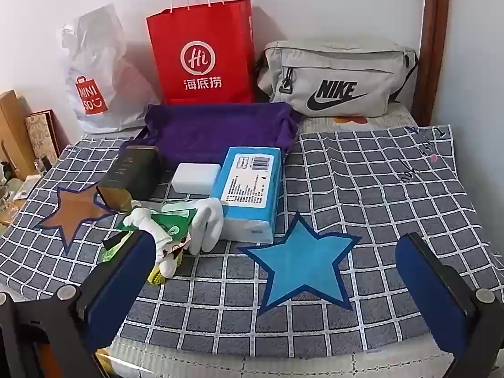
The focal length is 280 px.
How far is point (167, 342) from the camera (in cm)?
26.3
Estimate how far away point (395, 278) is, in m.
0.322
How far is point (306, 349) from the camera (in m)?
0.262
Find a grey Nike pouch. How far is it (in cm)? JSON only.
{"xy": [319, 77], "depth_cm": 62.0}
